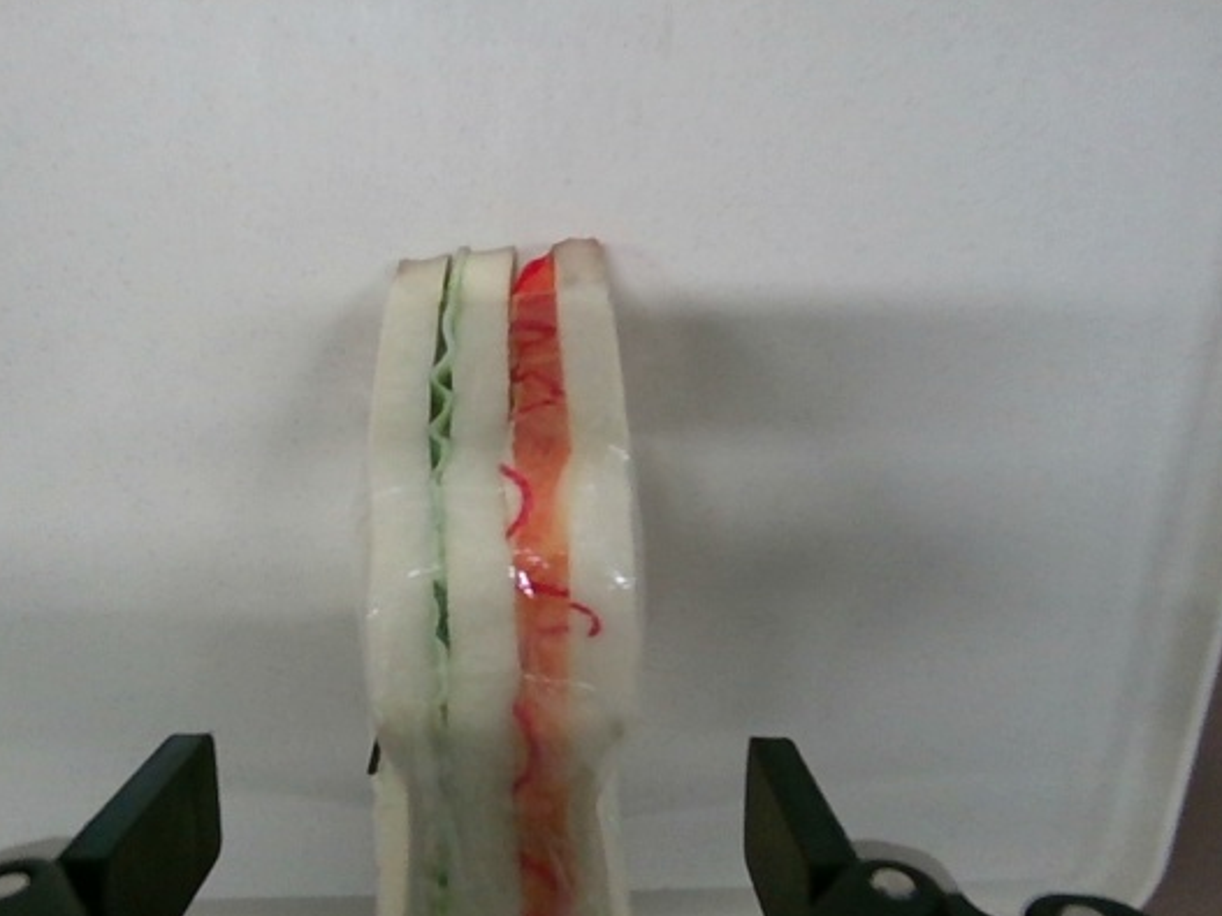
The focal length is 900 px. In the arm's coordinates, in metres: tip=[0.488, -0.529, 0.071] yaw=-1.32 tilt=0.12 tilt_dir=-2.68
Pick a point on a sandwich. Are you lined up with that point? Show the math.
Sandwich: pixel (502, 634)
Where the gripper would land: (489, 749)
Gap right in the picture ≈ 0.003 m
Gap up in the picture ≈ 0.025 m
Picture right, in the arm's axes = (cos(yaw), sin(yaw)) = (cos(-1.32), sin(-1.32)) = (0.248, -0.969)
Picture up, in the arm's axes = (-sin(yaw), cos(yaw)) = (0.969, 0.248)
Move = gap right × picture right + gap up × picture up = 0.003 × (0.248, -0.969) + 0.025 × (0.969, 0.248) = (0.025, 0.003) m
New position = tip + move = (0.488, -0.529) + (0.025, 0.003) = (0.513, -0.526) m
Length of the move = √(0.025² + 0.003²) = 0.025 m
Lined up (within 0.02 m)? 0.025 ≥ 0.02, so no
